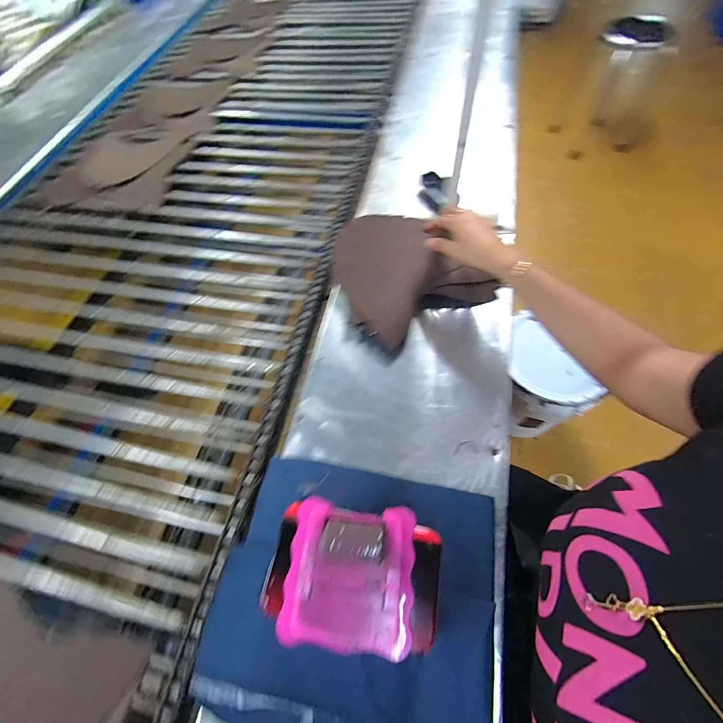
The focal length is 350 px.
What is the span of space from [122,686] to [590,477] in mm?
1240

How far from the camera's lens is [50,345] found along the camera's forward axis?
25.01 inches

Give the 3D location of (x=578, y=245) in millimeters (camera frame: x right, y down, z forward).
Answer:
(1049, -563, 1676)

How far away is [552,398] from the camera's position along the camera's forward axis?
0.88 metres

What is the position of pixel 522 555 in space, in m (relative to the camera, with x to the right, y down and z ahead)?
(0.198, 0.239, 0.427)

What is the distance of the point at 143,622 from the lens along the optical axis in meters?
0.42

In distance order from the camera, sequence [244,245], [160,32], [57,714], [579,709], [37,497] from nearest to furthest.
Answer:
[579,709] → [57,714] → [37,497] → [244,245] → [160,32]

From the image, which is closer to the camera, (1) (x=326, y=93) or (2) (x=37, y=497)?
(2) (x=37, y=497)

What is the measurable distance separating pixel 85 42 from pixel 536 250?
2014 millimetres

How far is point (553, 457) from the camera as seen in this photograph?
1168mm

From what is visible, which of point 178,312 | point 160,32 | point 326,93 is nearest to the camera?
point 178,312

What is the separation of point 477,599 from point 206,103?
136.2cm

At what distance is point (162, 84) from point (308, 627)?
57.43 inches

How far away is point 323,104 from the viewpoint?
0.97 m

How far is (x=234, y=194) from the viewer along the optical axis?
2.616 feet

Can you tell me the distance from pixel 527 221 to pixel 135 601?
6.271 feet

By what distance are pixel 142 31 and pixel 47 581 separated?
184.1cm

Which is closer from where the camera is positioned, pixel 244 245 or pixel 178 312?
pixel 178 312

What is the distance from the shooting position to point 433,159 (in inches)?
31.55

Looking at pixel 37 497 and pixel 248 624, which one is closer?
pixel 248 624

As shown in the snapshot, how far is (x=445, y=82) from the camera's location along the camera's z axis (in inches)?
38.26

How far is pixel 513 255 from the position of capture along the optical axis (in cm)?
44.5

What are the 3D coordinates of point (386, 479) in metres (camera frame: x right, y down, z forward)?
(0.032, 0.154, 0.454)
